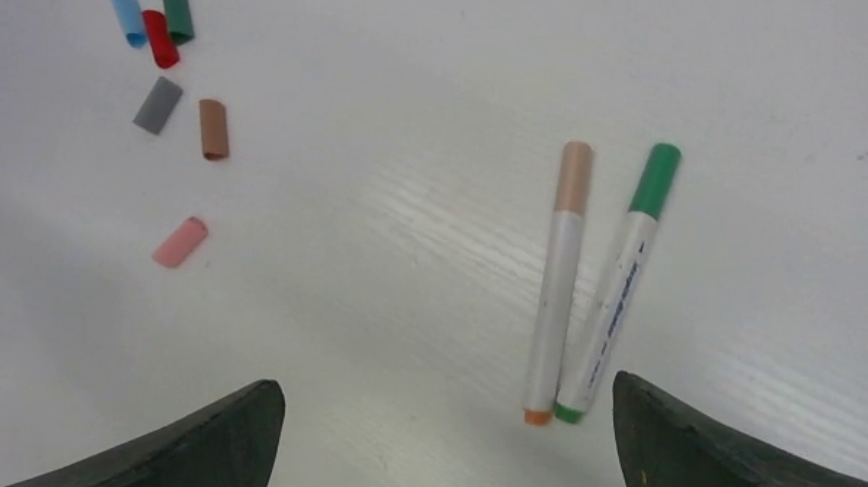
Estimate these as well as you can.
[INFO] lateral correction for the pen near x=586, y=367: Right
[INFO] the pen near x=586, y=367 forward offset from the fingertips along the gripper's axis: 5.6 centimetres
